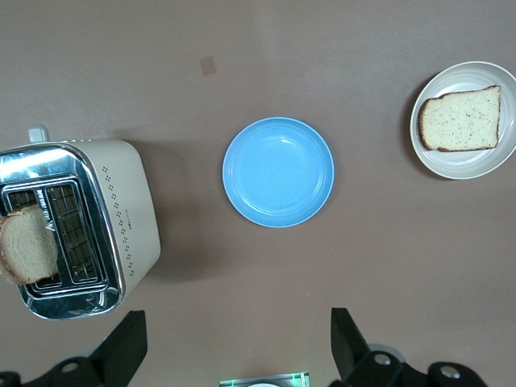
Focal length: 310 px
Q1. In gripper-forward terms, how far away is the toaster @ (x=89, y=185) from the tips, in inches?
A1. 9.8in.

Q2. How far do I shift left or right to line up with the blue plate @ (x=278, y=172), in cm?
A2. 4.3cm right.

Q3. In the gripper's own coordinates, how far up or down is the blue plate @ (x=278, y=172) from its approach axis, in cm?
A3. 7.0cm up.

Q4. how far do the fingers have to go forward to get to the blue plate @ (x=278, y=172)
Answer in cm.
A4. 41.8cm.

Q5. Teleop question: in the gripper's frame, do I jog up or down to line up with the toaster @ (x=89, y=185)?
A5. Up.

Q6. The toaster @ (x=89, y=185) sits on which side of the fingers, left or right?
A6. Left.

